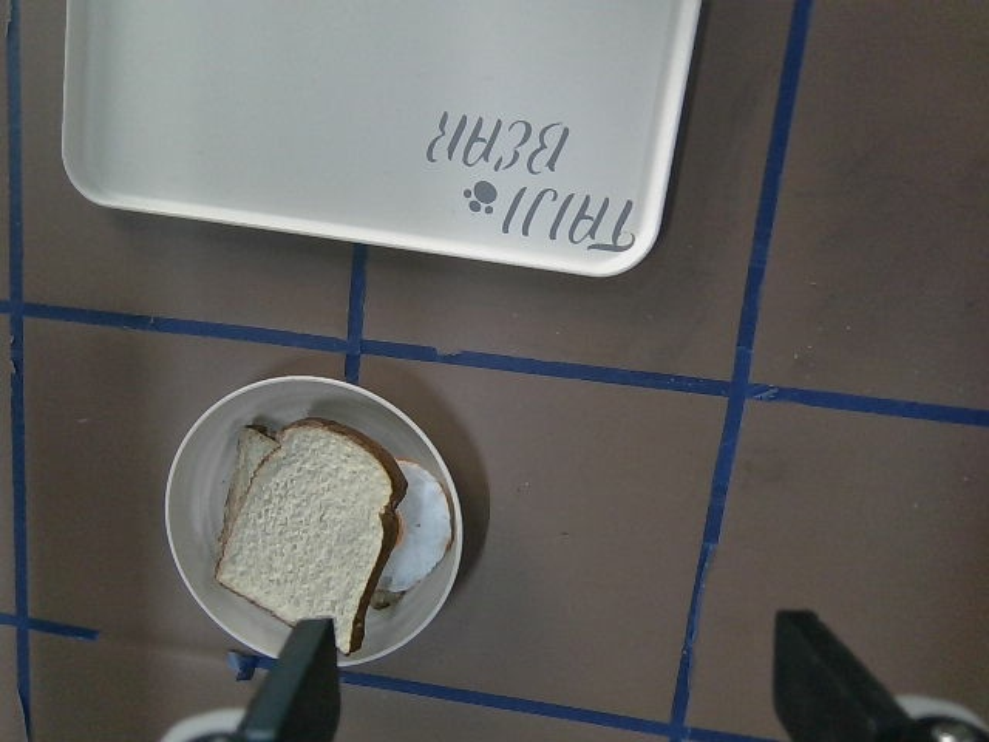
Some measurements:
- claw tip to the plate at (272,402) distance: 35.0 centimeters
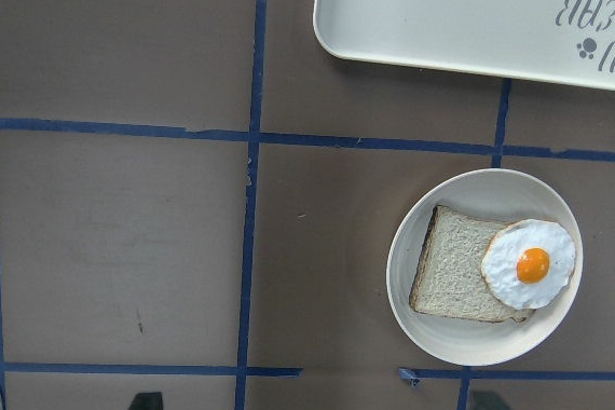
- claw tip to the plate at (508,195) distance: 40.7 centimeters
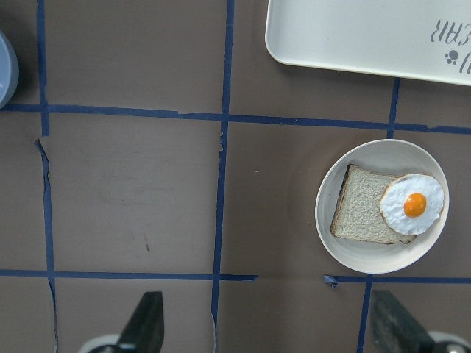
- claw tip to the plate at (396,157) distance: 40.6 centimeters
